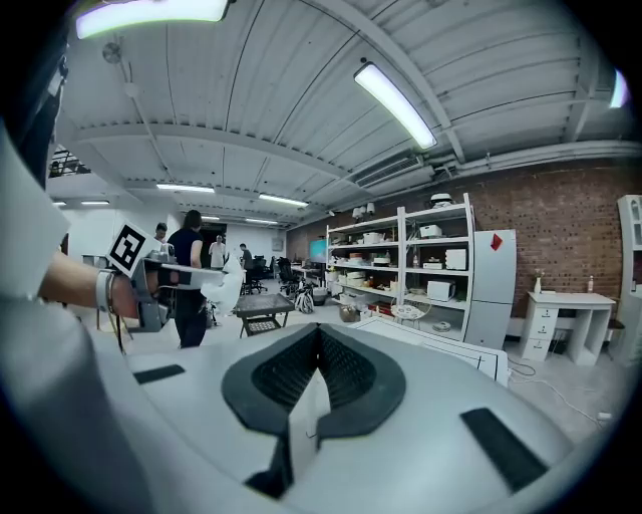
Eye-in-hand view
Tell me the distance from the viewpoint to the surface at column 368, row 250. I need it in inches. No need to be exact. 136 inches
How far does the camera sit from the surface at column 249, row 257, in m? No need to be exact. 4.21 meters
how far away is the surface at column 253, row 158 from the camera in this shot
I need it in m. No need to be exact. 2.30 meters
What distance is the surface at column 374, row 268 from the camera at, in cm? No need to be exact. 260 centimeters
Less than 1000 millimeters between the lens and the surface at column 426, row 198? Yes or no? no
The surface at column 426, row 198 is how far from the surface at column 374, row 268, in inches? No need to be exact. 65 inches
